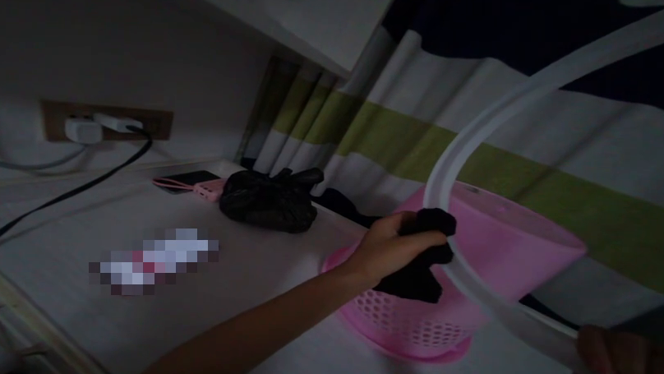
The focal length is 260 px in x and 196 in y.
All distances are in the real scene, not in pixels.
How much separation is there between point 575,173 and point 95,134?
0.910m

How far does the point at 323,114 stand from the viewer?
656 millimetres

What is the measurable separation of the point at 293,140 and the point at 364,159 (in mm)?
230

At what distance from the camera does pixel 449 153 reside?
277 millimetres

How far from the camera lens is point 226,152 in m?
0.717

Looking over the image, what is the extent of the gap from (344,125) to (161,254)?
610mm

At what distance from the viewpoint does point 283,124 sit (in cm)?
68.9

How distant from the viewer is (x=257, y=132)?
810 mm

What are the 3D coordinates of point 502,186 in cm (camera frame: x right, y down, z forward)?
(38.9, 0.0, 63.0)

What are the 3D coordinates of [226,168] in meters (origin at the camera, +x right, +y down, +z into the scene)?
(-0.314, -0.071, 0.744)

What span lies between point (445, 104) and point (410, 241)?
50.4 cm

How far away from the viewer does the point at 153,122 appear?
48.9 cm

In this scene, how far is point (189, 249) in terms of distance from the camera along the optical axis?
36.8 centimetres

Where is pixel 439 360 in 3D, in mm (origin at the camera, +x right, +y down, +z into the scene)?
(157, 337, 363)

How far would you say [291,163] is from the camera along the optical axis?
2.454 ft

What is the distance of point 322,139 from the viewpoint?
71.2 centimetres

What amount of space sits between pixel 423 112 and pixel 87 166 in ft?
2.304

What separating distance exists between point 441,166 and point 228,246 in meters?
0.365
